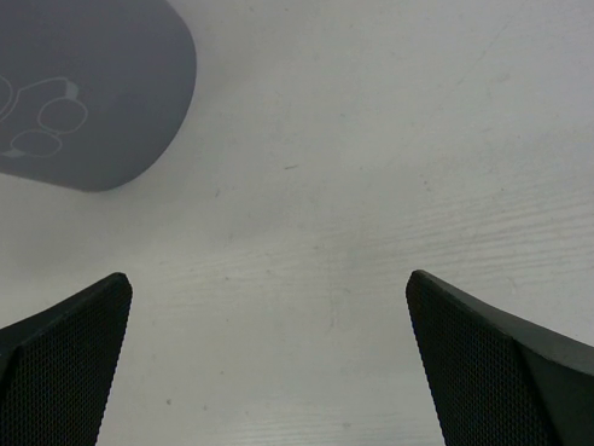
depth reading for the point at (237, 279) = 34.4 centimetres
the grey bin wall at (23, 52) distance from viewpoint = 24.9 centimetres
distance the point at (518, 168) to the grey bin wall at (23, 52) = 29.0 centimetres
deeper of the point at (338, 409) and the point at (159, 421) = the point at (159, 421)
